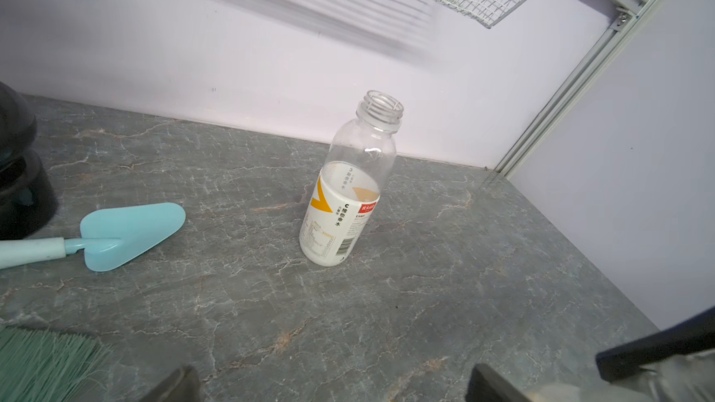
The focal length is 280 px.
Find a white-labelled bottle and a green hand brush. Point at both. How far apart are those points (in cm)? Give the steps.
White-labelled bottle: at (360, 158), depth ≈ 25.0 cm
Green hand brush: at (5, 373), depth ≈ 18.1 cm
Difference in the image plane ≈ 28.4 cm
Depth difference = 25.0 − 18.1 = 6.9 cm
Total distance = √(difference in the image plane² + depth difference²) = √(28.4² + 6.9²) = 29.2 cm
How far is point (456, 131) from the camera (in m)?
0.684
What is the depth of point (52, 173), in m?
0.303
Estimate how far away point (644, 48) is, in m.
0.576
